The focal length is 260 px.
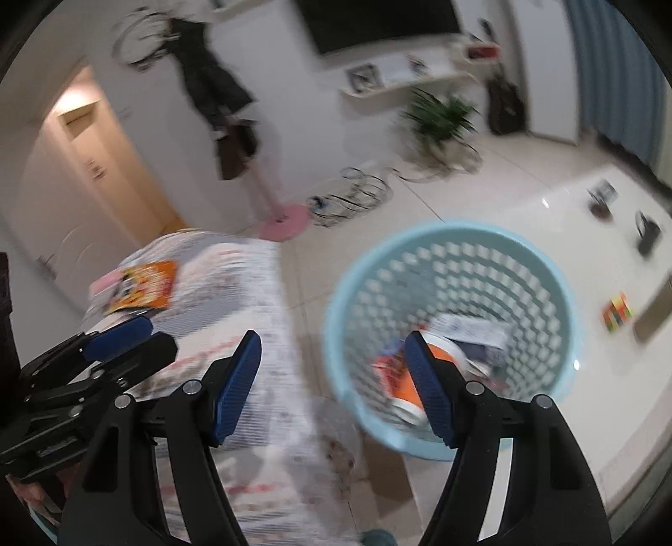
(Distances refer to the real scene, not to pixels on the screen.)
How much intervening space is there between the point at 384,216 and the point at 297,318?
2.373 feet

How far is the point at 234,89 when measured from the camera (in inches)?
36.34

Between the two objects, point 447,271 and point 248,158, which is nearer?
point 447,271

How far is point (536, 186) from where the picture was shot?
1137 mm

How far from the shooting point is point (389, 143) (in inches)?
64.85

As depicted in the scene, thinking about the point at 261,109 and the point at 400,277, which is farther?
the point at 261,109

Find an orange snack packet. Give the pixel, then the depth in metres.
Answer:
(143, 285), 0.274 metres

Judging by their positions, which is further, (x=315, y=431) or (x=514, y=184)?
(x=514, y=184)

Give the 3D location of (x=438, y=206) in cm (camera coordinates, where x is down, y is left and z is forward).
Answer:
(-35.8, -56.2, 129.9)

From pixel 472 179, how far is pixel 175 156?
6.278 feet

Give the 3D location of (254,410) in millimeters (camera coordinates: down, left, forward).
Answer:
(98, 57, 159)

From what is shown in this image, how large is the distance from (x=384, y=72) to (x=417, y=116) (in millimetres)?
387

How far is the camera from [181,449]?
48 mm

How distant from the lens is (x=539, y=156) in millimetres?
1290

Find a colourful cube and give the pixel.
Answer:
[616, 313]

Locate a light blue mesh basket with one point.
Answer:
(453, 229)

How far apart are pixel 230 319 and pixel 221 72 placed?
1.200m

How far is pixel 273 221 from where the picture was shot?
1.722 metres

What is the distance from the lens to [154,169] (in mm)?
1357

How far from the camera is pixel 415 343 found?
0.360 feet
